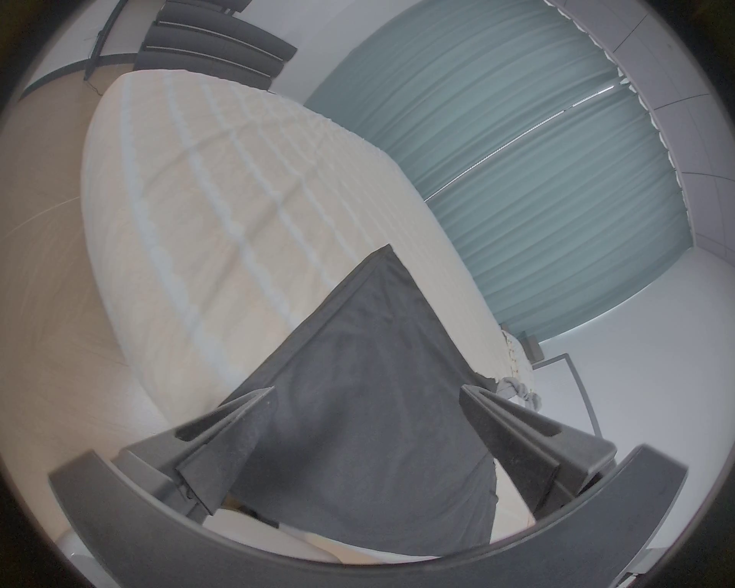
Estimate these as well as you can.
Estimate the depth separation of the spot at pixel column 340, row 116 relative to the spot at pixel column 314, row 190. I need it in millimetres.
1151
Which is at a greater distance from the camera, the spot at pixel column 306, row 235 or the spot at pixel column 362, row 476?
spot at pixel column 306, row 235
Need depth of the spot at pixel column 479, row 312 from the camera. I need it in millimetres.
894
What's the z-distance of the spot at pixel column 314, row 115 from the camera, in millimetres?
479
